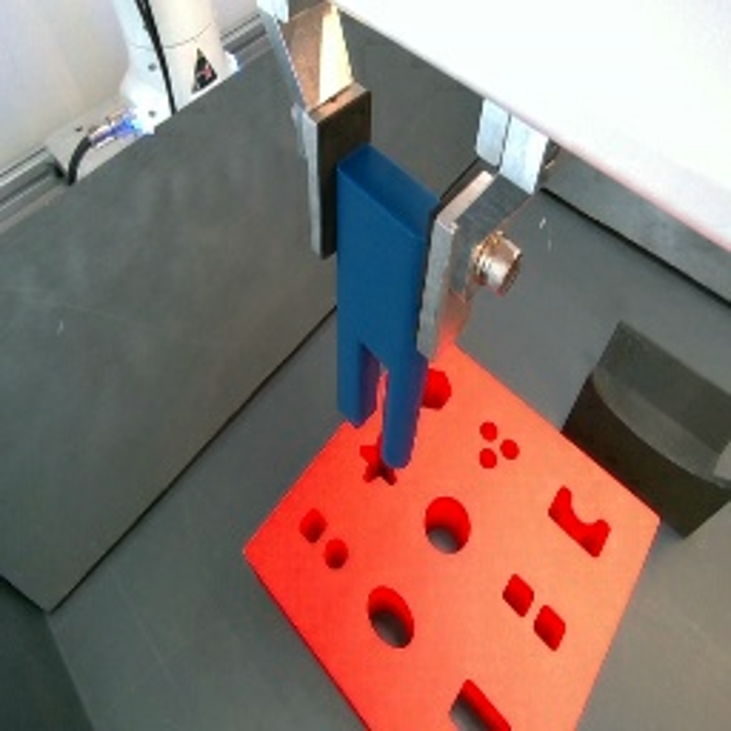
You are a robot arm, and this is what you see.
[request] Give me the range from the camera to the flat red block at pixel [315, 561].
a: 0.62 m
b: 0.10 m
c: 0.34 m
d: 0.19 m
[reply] c
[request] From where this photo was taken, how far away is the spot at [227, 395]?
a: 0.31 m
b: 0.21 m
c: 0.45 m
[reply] c
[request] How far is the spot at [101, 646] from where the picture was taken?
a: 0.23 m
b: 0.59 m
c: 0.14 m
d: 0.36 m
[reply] d
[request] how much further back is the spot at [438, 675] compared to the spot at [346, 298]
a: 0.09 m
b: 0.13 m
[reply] b
